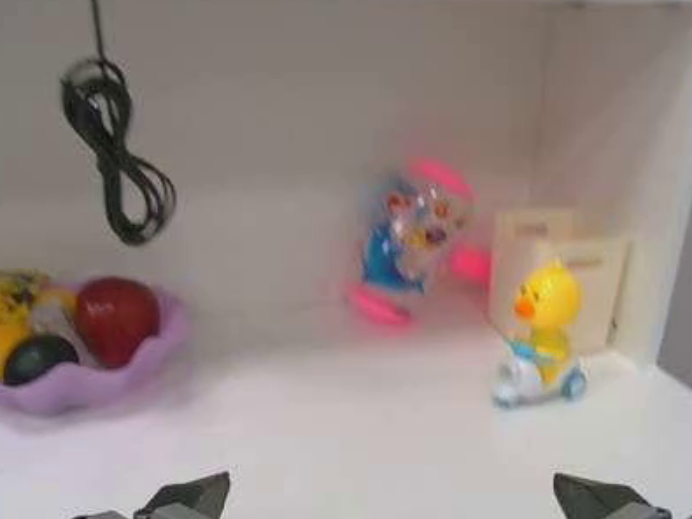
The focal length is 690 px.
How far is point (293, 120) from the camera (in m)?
0.707
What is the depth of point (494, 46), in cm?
73.8
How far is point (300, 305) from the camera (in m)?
0.796
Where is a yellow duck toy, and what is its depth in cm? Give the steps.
Location: (545, 369)
Edges: (532, 272), (540, 399)
Size in pixels = √((540 - 532)² + (399 - 272)²) = 127 px
True size ≈ 11.1 cm
Distance = focal length × true size / size in pixels = 690 × 11.1 / 127 = 60.3 cm
